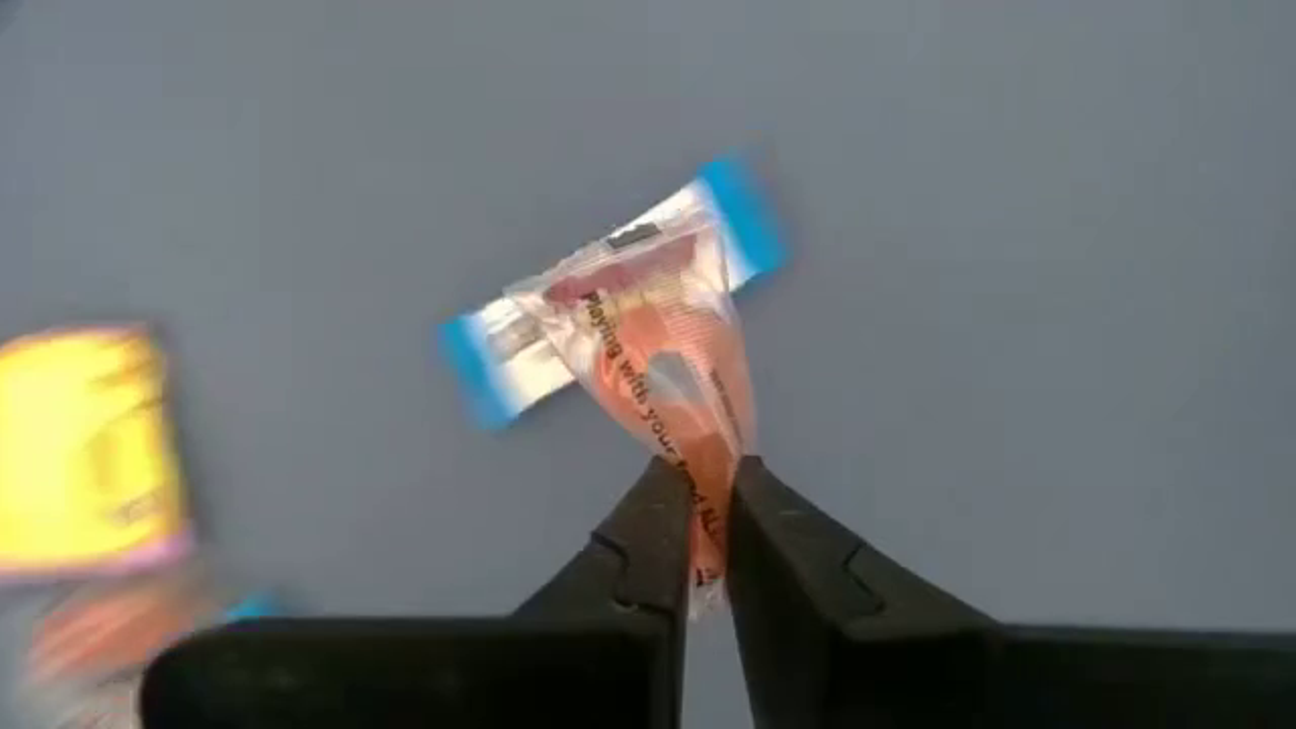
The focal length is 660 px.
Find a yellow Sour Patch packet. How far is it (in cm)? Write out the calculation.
Pixel: (92, 493)
Endpoints: (77, 328), (96, 570)
Size in the image = √((96 − 77)² + (570 − 328)²) = 243 px
True size ≈ 7.5 cm
Distance from the camera = focal length × true size ÷ size in the image = 660 × 7.5 ÷ 243 = 20.4 cm
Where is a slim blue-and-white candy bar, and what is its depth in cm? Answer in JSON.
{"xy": [507, 363], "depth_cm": 18.2}
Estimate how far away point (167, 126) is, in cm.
19.3
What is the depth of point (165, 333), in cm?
20.1
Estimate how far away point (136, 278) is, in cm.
20.0
